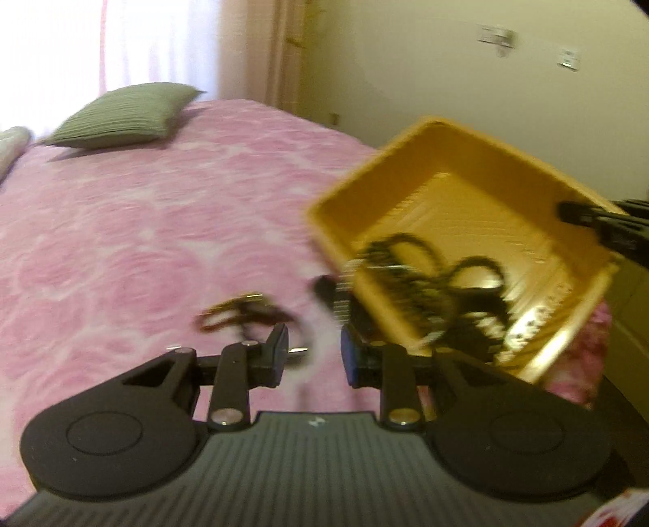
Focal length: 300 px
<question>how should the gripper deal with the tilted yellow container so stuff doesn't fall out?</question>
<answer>Hold it firmly by the rim and level it slowly before moving it.</answer>
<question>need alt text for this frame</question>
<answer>A gripper's view of a yellow bin tipped over a pink floral bed, with small dark and metallic items in and beside it.</answer>
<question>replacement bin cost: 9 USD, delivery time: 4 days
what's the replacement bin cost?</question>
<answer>9 USD</answer>
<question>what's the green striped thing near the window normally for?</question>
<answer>resting your head or back</answer>
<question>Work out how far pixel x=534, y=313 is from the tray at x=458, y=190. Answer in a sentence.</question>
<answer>I'd say 6.6 inches.</answer>
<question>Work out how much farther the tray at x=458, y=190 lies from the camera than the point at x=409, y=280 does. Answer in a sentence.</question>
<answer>It's 2.2 inches farther away.</answer>
